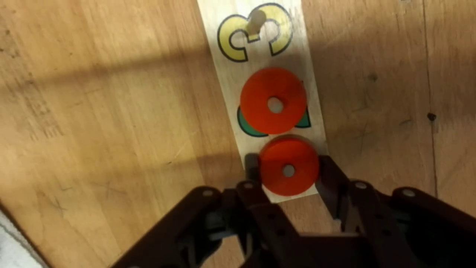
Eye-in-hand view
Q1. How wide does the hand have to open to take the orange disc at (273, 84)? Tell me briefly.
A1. My estimate is 36 millimetres.

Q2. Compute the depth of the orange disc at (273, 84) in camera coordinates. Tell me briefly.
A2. About 149 millimetres from the camera.

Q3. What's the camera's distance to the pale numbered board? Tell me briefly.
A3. Depth: 161 millimetres.

